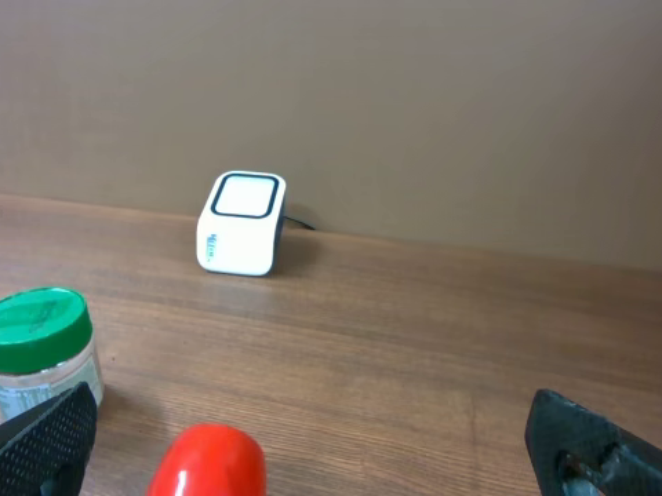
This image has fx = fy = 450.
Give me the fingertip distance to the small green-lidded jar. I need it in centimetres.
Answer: Looks like 25.0 centimetres.
